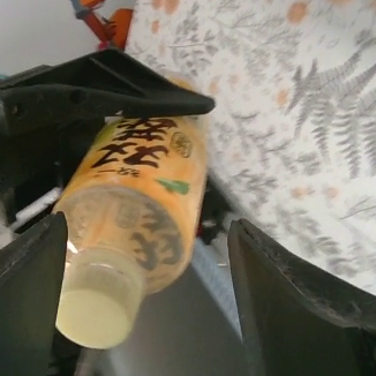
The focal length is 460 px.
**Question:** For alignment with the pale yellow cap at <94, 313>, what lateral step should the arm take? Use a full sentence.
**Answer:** The side offset from the fingertips to the pale yellow cap at <94, 313> works out to 1.7 cm left.

